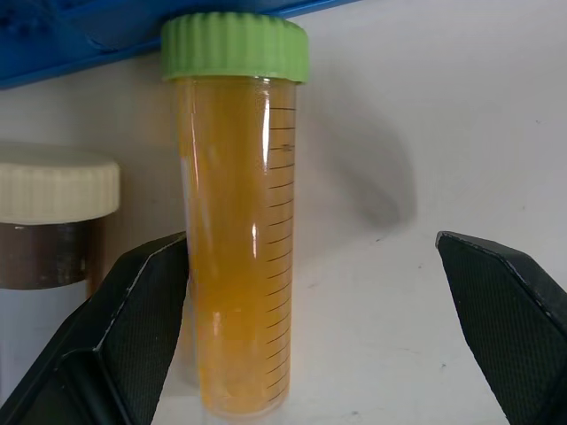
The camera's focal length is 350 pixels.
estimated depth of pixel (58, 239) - 8.7 centimeters
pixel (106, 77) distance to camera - 9.9 centimeters
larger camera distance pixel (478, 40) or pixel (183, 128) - pixel (478, 40)
